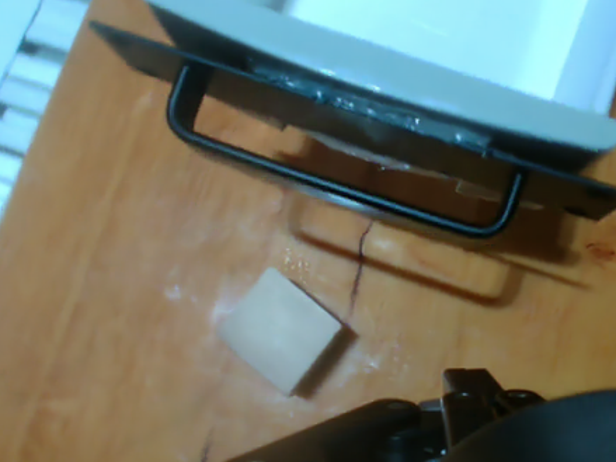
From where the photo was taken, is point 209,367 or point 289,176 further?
point 209,367

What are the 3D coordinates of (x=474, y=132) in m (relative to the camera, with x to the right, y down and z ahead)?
(0.055, -0.033, 0.208)

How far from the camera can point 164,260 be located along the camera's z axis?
0.395m

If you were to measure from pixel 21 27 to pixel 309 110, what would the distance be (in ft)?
0.963

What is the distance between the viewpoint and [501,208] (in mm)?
217

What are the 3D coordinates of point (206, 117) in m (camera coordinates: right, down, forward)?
(-0.064, -0.072, 0.411)

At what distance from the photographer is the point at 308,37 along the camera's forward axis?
0.693ft

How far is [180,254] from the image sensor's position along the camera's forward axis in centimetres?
39.5

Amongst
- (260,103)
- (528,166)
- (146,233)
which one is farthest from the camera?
(146,233)

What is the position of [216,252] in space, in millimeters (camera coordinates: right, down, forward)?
(-55, 13, 393)

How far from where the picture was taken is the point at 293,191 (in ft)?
1.298

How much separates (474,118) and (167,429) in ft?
0.872

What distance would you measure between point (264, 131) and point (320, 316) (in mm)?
136

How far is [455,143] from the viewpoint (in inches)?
8.34

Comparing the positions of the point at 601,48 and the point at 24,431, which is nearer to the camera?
the point at 601,48

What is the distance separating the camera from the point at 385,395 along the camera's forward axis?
0.364 m

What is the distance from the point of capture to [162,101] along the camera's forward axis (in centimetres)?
41.7

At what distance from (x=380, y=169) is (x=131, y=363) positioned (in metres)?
0.190

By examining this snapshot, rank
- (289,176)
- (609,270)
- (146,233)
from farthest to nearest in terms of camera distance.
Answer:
(146,233)
(609,270)
(289,176)

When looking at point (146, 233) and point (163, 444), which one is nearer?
point (163, 444)

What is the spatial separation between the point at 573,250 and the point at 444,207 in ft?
0.267

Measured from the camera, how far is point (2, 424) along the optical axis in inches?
15.15

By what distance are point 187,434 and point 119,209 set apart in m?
0.142
